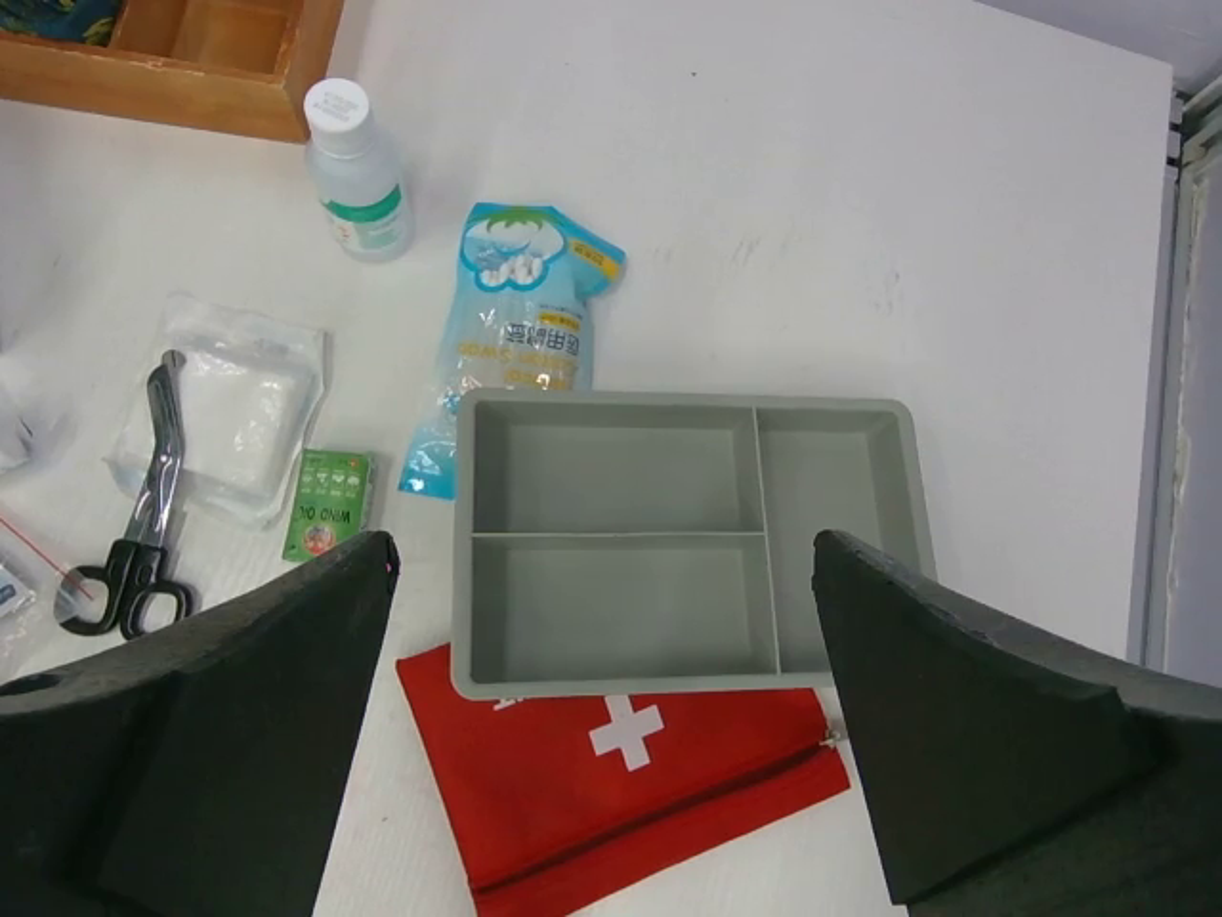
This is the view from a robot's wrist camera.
Is the white bottle narrow enough to fit between fingers that open to 2 inches?
yes
Compared with the red first-aid pouch, is the white bottle further right or left in the photo?
left
Taking the red first-aid pouch as the starting point, is the blue packet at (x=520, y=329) up or down in the frame?
up
Which direction in the image, down or up, should the white bottle be moved toward the blue packet?
down
